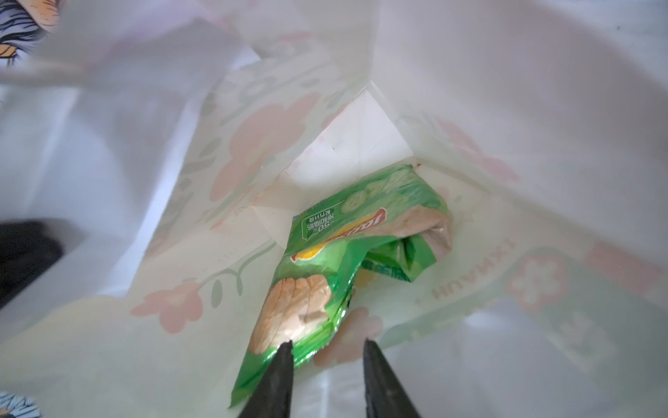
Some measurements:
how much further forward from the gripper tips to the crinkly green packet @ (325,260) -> About 5.9 centimetres along the axis.
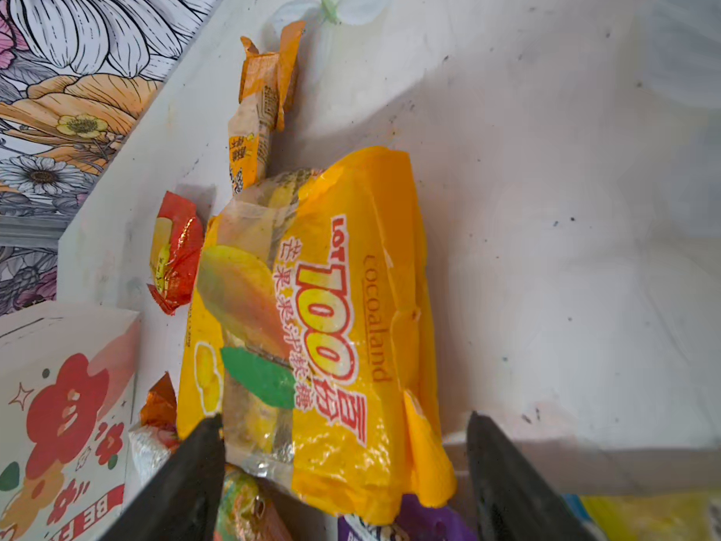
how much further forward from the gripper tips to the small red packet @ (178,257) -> About 22.5 centimetres along the axis.
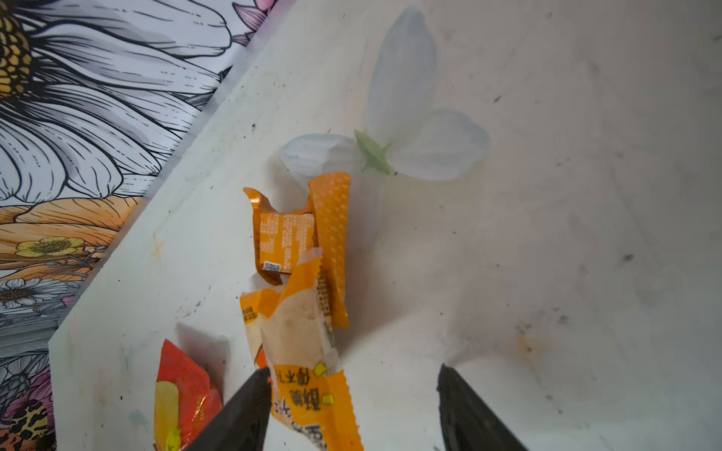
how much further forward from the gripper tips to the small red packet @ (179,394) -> About 6.0 centimetres along the axis.
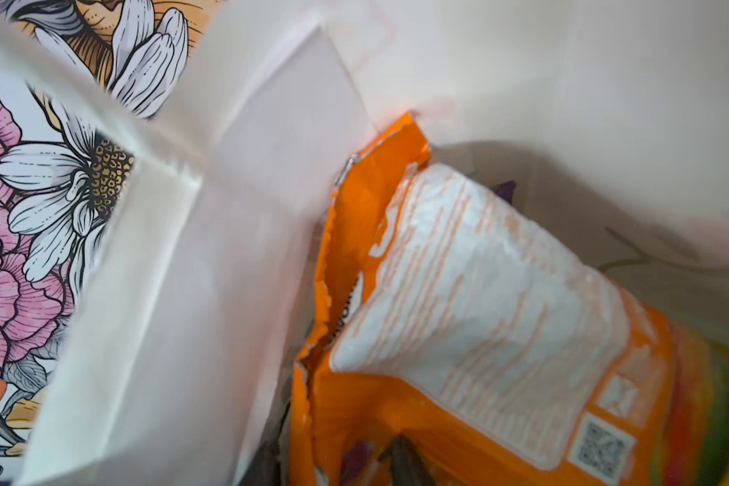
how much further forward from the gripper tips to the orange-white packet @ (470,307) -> About 0.8 centimetres along the axis.
